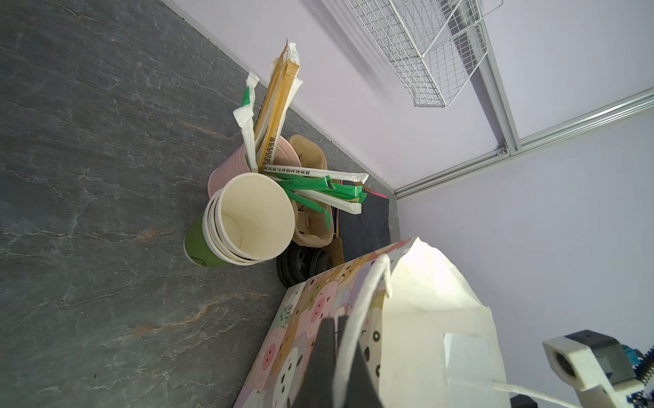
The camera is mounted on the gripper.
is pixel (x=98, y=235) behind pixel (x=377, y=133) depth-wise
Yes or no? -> no
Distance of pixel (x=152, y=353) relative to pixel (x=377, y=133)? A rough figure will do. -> 651 mm
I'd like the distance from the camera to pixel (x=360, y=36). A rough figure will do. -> 470 mm
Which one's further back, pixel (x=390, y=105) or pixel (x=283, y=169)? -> pixel (x=390, y=105)
